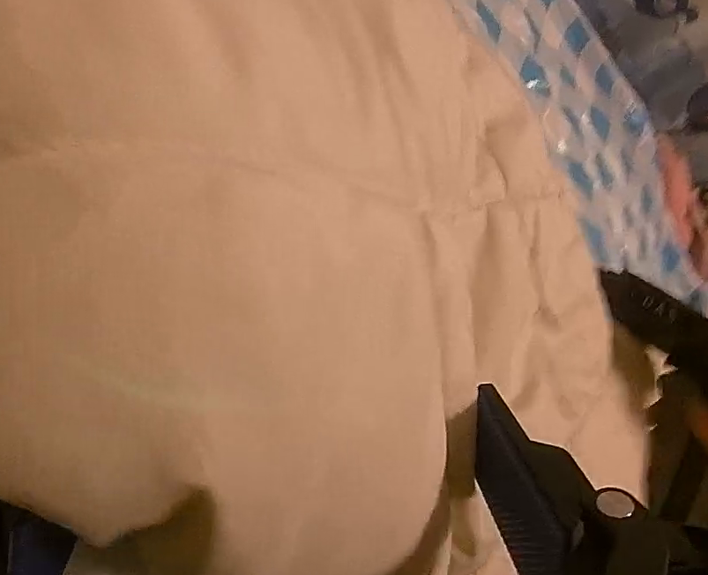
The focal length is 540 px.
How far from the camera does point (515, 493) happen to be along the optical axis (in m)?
0.090

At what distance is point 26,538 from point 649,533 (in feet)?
0.317

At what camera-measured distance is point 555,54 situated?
781 mm

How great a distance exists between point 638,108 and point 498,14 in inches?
18.70

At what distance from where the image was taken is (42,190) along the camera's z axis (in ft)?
0.202

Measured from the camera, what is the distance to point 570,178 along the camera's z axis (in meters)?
0.657

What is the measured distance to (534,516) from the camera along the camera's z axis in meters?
0.083

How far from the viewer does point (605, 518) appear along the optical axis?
0.076 metres

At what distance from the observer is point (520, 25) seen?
69.9cm

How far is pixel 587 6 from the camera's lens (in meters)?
1.049

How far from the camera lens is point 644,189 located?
0.975 metres

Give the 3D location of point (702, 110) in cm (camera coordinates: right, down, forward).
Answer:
(92.5, -43.2, 115.4)

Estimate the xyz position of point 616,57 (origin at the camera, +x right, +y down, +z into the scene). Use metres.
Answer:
(0.659, -0.540, 1.135)

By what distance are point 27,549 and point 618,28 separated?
1.385 meters

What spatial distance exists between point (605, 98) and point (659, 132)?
0.490 metres

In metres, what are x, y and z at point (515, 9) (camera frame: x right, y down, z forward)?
(0.246, -0.395, 0.694)
